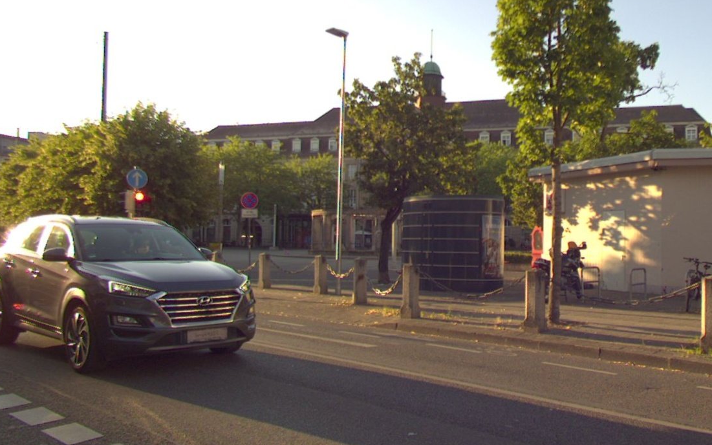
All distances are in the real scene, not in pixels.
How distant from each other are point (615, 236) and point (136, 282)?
1589cm

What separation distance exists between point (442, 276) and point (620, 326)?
296 inches

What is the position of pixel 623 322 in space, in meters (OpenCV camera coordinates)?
(4.93, 1.80, 11.43)

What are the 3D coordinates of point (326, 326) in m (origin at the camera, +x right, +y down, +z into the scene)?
(-0.54, 1.89, 12.28)

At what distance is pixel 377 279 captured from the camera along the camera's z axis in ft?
75.6

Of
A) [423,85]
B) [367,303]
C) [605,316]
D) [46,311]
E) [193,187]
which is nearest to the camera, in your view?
[46,311]

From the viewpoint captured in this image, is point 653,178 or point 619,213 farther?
point 619,213

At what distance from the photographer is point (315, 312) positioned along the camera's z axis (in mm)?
14549

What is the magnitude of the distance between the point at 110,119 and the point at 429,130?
1972cm

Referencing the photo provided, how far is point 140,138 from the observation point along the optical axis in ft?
102

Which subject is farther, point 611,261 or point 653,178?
point 611,261

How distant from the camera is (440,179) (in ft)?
79.1

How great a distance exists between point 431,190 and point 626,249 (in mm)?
6619

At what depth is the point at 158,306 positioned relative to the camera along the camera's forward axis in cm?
700

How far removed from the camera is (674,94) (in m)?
24.2

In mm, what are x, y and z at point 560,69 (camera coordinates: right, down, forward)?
(3368, -2439, 10267)

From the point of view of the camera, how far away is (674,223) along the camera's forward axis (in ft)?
56.6

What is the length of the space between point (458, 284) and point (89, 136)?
22.0 meters

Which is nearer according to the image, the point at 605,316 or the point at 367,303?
the point at 605,316

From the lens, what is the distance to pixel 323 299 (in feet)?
55.2

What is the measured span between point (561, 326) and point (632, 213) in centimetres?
910

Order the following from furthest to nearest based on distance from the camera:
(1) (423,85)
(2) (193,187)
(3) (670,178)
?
(2) (193,187), (1) (423,85), (3) (670,178)

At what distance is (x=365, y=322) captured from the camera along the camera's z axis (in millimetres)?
12753
